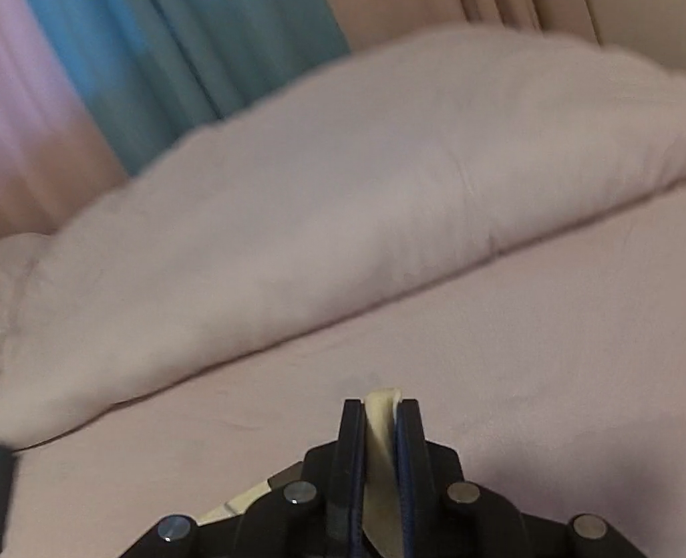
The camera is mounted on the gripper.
Going by depth from the camera, is the spot at 248,191 the nearer one relative to the rolled duvet at 382,174? Answer yes or no.
no
Going by depth from the camera, is the spot at 164,239 the nearer one relative to the spot at 136,374? Answer yes or no.
no
Going by depth from the camera, is the spot at 104,387 the nearer one relative to the spot at 440,95? Answer yes or no.
yes
Find the depth of the spot at 451,95.
The spot at 451,95 sits 56.1 centimeters from the camera.
What's the distance between the rolled duvet at 382,174 and the spot at 164,239?
Measured in 3D, the distance from the rolled duvet at 382,174 to the spot at 164,239 is 41.0 centimeters.
For this image, determine the depth of the spot at 85,317.
The spot at 85,317 has a depth from the camera of 59.3 centimeters.
